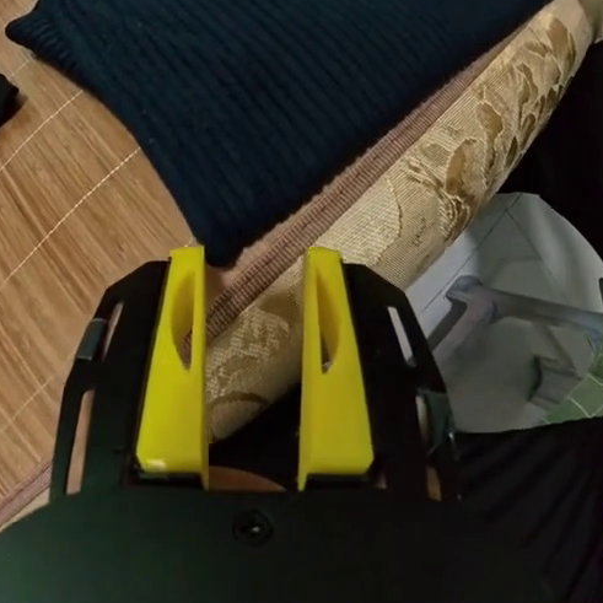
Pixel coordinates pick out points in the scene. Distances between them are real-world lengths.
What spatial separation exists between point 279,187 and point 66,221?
153 millimetres

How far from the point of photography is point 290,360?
240 mm

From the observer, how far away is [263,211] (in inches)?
8.07

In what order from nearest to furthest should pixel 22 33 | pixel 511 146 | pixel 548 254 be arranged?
pixel 22 33 < pixel 511 146 < pixel 548 254

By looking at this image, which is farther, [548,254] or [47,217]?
[548,254]

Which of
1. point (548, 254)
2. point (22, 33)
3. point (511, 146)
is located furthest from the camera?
point (548, 254)

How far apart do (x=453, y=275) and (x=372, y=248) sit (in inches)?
31.20

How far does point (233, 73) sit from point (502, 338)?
1.048m

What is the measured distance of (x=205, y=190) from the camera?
0.193 metres

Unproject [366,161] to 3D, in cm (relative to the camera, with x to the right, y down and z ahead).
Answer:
(4.8, -9.7, 23.1)

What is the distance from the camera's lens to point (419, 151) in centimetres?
23.7

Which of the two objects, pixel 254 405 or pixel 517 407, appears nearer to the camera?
pixel 254 405

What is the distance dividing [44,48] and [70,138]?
3.23 inches

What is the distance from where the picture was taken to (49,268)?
0.202 m

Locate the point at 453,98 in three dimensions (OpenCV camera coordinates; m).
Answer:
(0.129, -0.157, 0.238)

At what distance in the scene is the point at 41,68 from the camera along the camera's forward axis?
0.197 m

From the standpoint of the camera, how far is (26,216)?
0.654ft

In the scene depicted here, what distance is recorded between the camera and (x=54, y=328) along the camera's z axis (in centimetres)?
20.3

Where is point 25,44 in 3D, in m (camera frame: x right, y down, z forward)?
(-0.220, -0.205, 0.170)

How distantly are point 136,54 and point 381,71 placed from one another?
17.1cm

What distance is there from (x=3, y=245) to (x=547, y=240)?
4.306ft

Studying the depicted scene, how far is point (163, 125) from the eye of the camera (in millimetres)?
186

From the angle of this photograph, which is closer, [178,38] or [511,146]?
[178,38]
